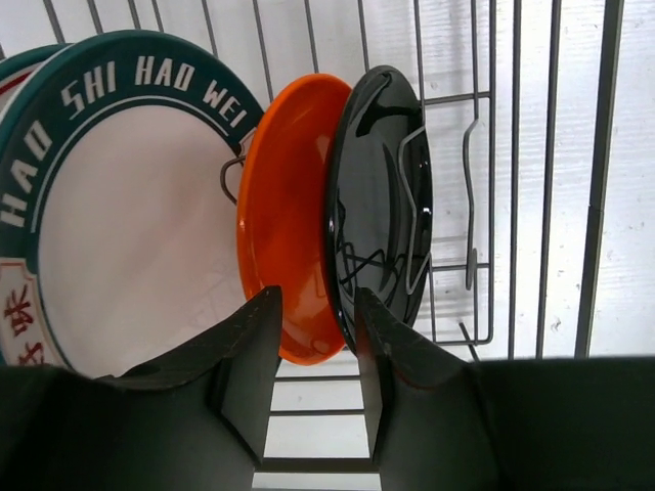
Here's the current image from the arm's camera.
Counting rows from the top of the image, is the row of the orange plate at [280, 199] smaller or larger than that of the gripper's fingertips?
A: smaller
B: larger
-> A
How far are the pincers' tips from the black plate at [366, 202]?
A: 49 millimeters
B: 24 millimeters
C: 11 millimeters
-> A
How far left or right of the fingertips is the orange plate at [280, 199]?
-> 15 millimeters left.
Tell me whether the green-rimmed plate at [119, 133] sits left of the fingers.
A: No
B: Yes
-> B
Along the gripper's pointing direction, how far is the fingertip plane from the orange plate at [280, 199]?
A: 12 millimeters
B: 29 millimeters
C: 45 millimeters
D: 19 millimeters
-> C
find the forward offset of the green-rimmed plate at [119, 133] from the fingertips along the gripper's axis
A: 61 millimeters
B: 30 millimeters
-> A
